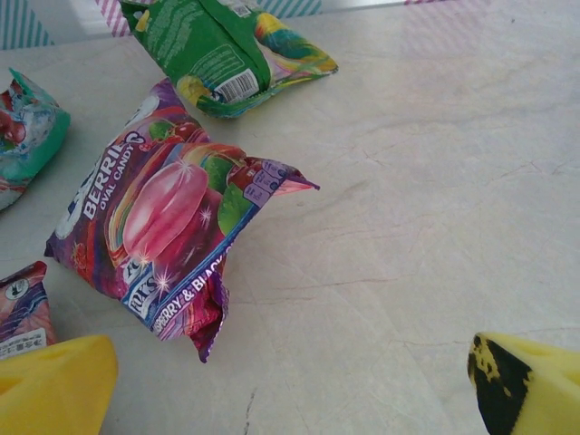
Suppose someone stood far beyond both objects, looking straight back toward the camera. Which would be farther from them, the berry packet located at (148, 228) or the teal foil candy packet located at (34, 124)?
the berry packet
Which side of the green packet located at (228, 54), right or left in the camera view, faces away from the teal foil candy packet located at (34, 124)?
right
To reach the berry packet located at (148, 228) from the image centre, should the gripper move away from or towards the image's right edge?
away from
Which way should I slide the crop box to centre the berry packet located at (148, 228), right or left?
left
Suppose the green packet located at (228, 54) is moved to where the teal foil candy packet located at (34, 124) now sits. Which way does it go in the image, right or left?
left
